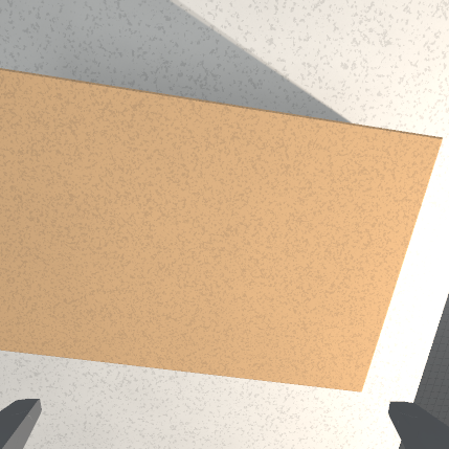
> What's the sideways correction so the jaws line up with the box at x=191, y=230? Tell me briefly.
0.011m left.
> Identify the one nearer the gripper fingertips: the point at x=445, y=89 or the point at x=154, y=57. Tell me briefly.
Should be the point at x=154, y=57.
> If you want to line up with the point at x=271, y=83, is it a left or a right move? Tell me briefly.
Right.
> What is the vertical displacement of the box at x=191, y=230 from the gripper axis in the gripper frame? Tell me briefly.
Around 0.025m up, I think.
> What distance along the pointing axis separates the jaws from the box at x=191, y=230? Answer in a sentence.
The box at x=191, y=230 is 0.094m ahead.
